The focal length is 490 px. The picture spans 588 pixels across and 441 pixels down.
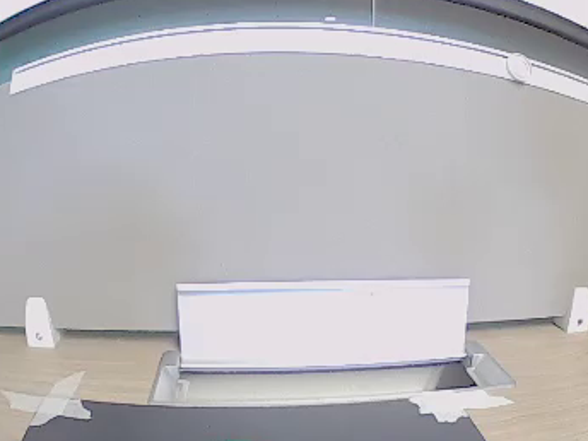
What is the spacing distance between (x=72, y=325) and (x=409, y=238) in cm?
39.2

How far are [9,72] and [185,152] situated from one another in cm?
31.5

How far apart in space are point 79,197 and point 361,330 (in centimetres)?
33.6

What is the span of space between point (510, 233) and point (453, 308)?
10.9 cm

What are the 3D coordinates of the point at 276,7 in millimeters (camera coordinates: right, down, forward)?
(-25, -234, 461)

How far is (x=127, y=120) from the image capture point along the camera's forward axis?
448mm

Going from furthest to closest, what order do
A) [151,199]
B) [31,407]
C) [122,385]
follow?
[151,199] → [122,385] → [31,407]

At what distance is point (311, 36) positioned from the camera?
44.6 cm

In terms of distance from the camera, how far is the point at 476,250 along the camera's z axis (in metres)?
0.505

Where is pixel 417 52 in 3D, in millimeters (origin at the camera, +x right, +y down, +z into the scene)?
(123, -180, 455)

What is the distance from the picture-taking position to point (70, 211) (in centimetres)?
46.3

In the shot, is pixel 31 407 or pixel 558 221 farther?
pixel 558 221

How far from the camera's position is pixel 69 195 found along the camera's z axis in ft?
1.505

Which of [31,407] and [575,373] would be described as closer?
[31,407]

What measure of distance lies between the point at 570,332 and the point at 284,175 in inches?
16.07

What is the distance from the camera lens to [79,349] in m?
0.478

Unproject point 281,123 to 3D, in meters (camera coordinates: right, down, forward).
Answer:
(-0.013, -0.095, 0.462)

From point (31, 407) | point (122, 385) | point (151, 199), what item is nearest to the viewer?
point (31, 407)

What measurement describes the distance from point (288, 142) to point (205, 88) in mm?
102

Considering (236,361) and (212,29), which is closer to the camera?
(212,29)

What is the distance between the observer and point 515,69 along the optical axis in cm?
46.0

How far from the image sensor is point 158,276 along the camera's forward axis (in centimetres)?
48.6

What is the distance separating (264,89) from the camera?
454 mm
